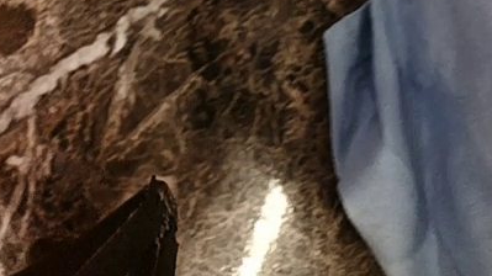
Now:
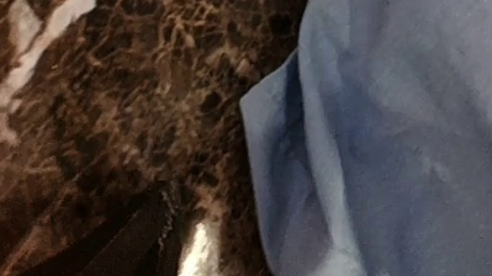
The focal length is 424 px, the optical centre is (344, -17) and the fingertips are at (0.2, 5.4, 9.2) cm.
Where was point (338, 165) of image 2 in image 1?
[395, 85]
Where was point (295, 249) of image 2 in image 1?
[357, 156]
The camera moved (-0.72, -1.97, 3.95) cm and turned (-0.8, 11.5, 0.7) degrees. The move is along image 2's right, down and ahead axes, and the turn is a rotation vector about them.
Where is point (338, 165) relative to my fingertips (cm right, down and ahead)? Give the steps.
Match in image 1: (395, 85)
Lens distortion: too large to triangulate
Estimated depth ~ 10.5 cm
Right of the camera ~ -0.2 cm
Down from the camera ~ 4.8 cm
From the fingertips = (right, down, depth) - fingertips = (-0.2, 4.8, 10.5) - (0.2, 5.4, 9.2) = (-0.4, -0.6, 1.3) cm
Would the fingertips close on that exact spot? maybe
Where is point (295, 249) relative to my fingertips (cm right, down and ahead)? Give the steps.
Match in image 1: (357, 156)
Lens distortion: too large to triangulate
Estimated depth ~ 10.4 cm
Right of the camera ~ -1.4 cm
Down from the camera ~ 7.6 cm
From the fingertips = (right, down, depth) - fingertips = (-1.4, 7.6, 10.4) - (0.2, 5.4, 9.2) = (-1.6, 2.2, 1.2) cm
Would the fingertips close on that exact spot? no
